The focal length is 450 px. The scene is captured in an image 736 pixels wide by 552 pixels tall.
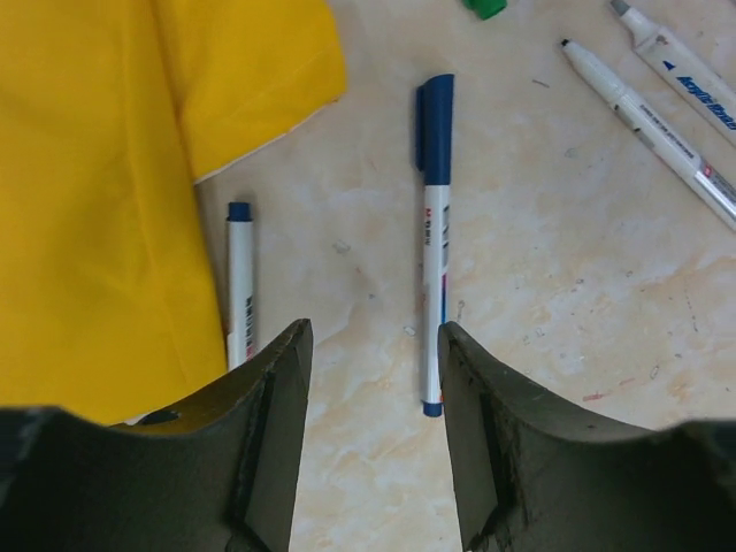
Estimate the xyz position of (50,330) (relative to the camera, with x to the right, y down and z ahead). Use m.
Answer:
(-0.118, 0.020, 0.162)

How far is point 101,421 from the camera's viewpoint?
0.593 ft

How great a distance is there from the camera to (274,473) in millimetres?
99

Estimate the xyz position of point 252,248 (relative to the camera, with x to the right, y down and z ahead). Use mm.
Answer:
(-50, -11, 184)

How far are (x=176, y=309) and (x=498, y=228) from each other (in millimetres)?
136

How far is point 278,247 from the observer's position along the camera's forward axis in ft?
0.62

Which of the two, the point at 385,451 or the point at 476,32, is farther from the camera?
the point at 385,451

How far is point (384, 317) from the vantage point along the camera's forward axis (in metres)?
0.20

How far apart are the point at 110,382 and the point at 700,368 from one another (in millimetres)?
257

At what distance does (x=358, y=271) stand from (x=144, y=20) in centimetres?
11.9

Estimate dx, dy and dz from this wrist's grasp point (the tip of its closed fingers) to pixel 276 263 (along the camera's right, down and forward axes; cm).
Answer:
(-4.2, -2.5, 4.2)

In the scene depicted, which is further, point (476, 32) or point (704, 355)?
point (704, 355)

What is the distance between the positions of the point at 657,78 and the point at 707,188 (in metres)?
0.05

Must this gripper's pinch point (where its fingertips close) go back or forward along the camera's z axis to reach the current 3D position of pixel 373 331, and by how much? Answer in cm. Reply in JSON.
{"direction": "forward", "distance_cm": 4.9}

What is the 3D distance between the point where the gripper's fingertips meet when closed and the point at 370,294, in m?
0.05

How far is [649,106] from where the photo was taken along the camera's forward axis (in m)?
0.18

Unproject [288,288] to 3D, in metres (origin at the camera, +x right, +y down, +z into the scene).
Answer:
(-0.037, 0.005, 0.194)

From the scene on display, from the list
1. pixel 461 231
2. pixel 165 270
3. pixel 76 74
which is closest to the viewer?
pixel 76 74

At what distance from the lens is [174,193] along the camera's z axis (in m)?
0.17

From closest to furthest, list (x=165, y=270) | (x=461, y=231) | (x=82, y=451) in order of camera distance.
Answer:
1. (x=82, y=451)
2. (x=165, y=270)
3. (x=461, y=231)

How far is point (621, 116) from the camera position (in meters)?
0.18

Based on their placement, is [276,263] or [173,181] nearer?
[173,181]

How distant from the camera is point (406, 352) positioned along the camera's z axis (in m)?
0.20

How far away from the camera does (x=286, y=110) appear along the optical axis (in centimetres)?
16.1

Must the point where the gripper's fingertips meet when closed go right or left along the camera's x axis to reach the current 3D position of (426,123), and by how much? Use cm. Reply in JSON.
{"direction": "right", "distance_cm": 1.9}

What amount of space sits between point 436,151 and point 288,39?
67 mm

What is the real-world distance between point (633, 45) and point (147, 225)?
0.20m
